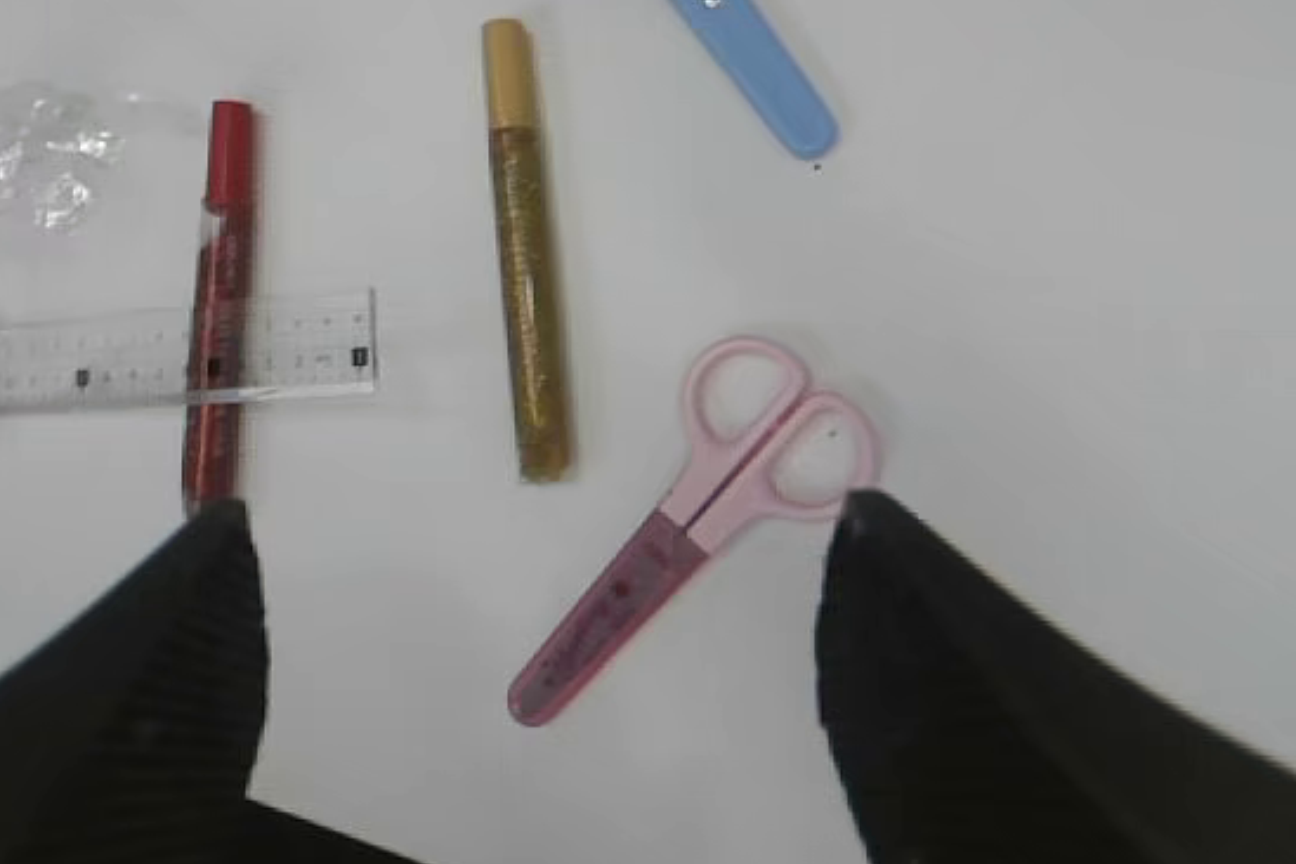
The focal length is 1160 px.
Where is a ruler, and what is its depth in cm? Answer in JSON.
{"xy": [312, 348], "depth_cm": 32.1}
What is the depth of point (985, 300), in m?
0.293
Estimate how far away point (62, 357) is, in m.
0.361
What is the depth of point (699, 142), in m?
0.318
